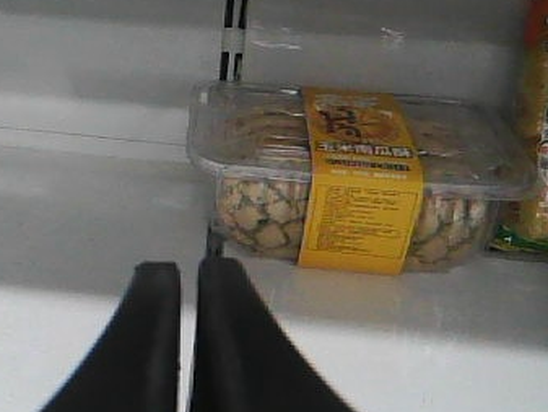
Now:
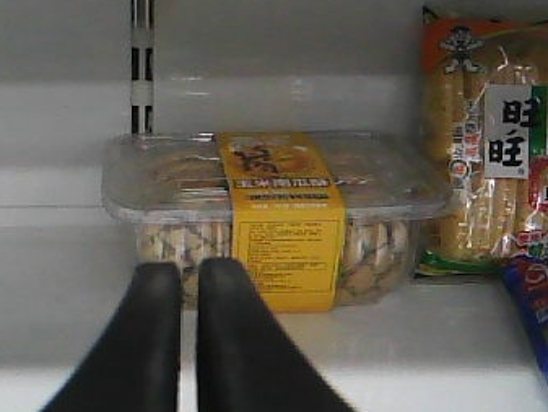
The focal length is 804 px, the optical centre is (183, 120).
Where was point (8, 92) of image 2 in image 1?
[105, 28]
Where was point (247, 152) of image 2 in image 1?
[333, 112]
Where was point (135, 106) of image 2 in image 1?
[226, 53]
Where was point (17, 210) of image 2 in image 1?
[104, 141]
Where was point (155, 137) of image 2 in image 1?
[242, 86]
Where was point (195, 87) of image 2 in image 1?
[288, 39]
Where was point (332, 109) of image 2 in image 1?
[424, 74]
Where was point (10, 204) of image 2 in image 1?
[99, 135]
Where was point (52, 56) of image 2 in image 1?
out of view
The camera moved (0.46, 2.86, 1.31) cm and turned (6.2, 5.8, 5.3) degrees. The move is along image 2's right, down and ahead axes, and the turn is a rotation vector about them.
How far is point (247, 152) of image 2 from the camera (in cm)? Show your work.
Same point in image 1: (333, 112)
Lens distortion: small
Without the rotation = (333, 112) rotated by (-6.2, -5.8, -5.3) degrees = (253, 189)
Disparity in y = 189 − 152 = 37 px
Pixels from centre = 189 − 120 = 69 px
Depth = (focal length × move down − pixels from centre × move ahead) / disparity = (804 × 2.86 − 69 × 1.31) / 37 = (2299.44 − 90.39) / 37 = 2209.05 / 37 = 59.7 cm
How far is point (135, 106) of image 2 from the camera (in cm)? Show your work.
Same point in image 1: (226, 53)
Lens distortion: small
Without the rotation = (226, 53) rotated by (-6.2, -5.8, -5.3) degrees = (142, 140)
Disparity in y = 140 − 106 = 34 px
Pixels from centre = 140 − 120 = 20 px
Depth = (focal length × move down − pixels from centre × move ahead) / disparity = (804 × 2.86 − 20 × 1.31) / 34 = (2299.44 − 26.2) / 34 = 2273.24 / 34 = 66.9 cm
